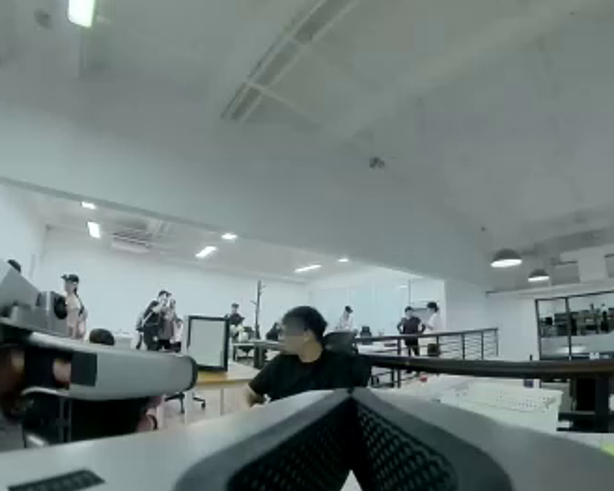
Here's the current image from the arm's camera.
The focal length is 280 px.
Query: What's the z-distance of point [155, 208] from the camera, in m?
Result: Approx. 2.61 meters.
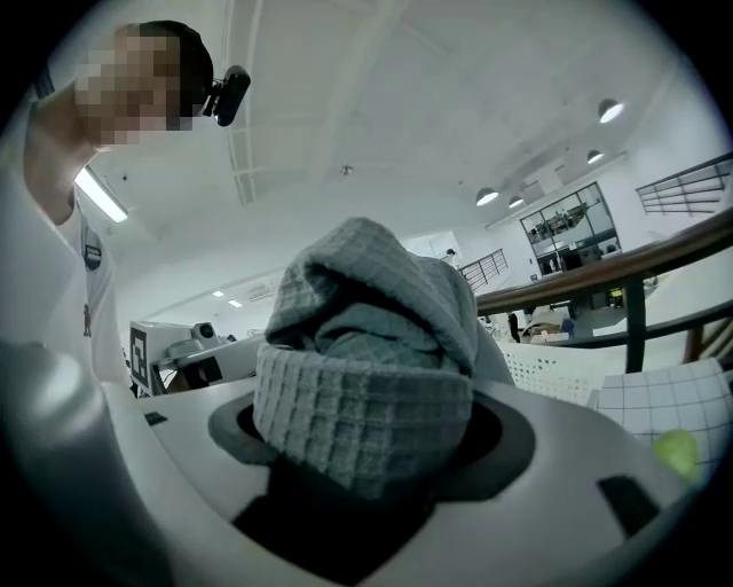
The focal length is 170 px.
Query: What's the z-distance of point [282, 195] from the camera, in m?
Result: Approx. 2.53 meters.
